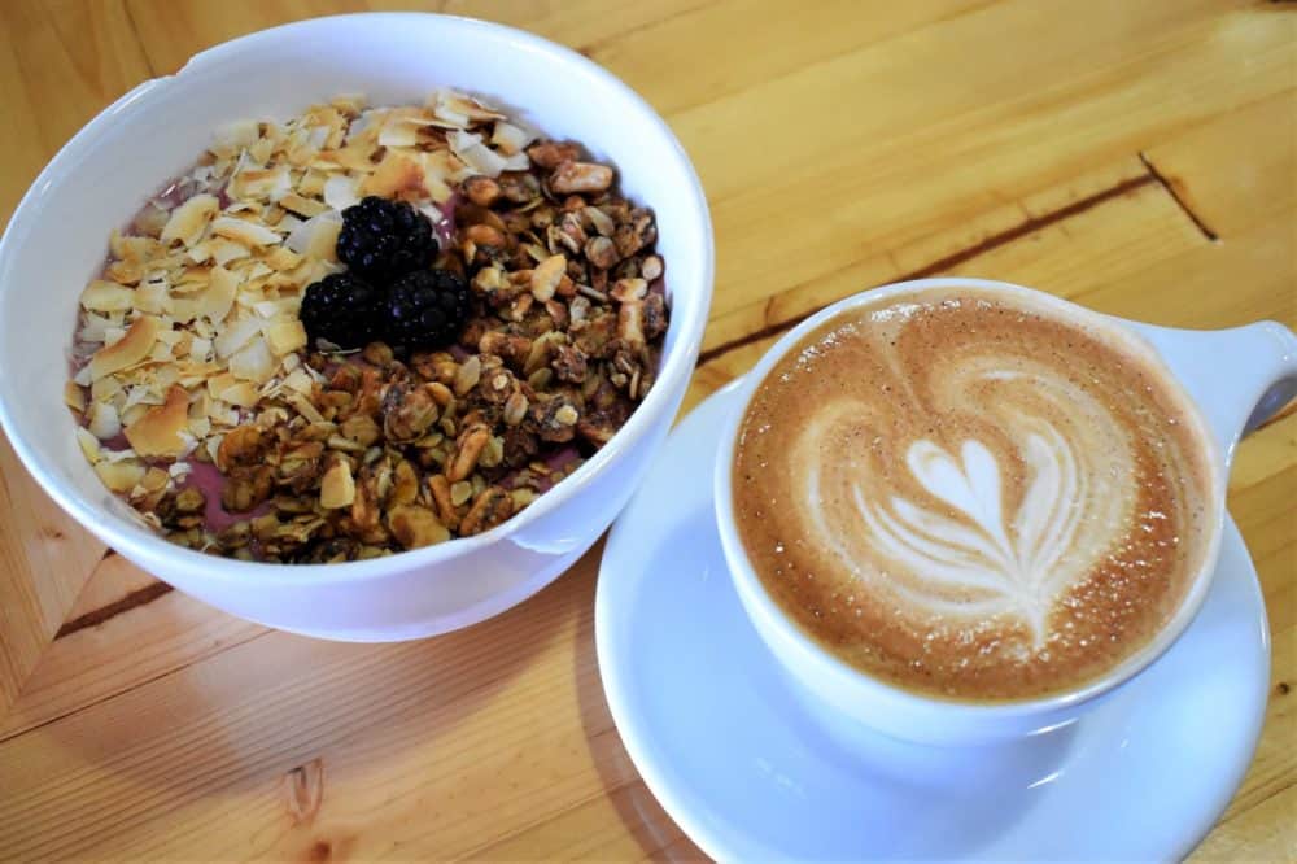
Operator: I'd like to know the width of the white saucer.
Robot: 13.9cm
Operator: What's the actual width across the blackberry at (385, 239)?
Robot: 2.4cm
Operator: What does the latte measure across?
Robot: 10.0cm
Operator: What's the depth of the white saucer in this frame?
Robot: 38.8cm
